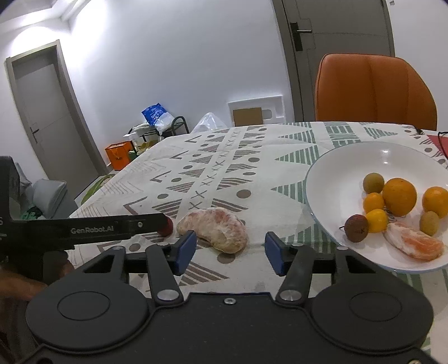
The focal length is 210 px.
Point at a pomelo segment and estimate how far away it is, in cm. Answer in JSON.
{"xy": [214, 228], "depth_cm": 22.3}
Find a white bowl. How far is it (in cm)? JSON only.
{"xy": [330, 179], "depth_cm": 22.8}
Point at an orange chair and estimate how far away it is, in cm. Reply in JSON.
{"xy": [375, 89], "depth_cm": 53.2}
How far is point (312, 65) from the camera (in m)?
1.28
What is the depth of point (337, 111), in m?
0.55
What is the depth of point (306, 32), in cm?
113.8
